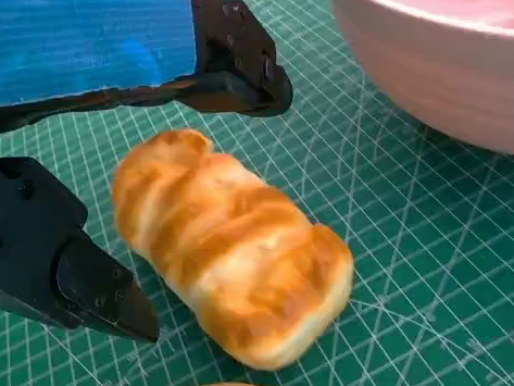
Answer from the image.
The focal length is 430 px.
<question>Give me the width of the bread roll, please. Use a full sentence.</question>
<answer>The true width of the bread roll is 5.7 centimeters.</answer>
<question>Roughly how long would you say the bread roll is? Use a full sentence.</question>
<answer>Measured end to end, the bread roll is approximately 11.1 centimeters.</answer>
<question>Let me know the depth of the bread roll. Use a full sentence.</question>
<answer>Looking through the camera, the bread roll is about 15.2 centimeters away.</answer>
